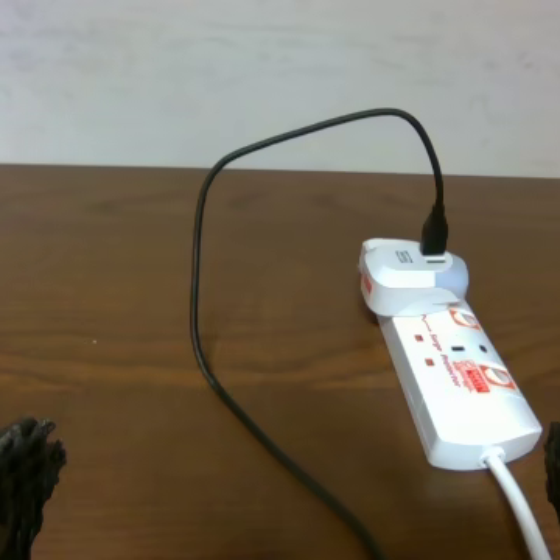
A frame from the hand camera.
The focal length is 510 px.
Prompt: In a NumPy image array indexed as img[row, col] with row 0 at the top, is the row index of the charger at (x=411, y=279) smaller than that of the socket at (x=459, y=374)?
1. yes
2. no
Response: 1

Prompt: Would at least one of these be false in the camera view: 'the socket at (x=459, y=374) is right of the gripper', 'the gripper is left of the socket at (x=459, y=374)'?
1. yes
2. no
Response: 2

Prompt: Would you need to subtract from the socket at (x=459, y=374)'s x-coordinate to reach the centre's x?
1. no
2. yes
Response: 2

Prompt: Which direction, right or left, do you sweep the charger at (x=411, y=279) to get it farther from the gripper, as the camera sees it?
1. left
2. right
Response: 2

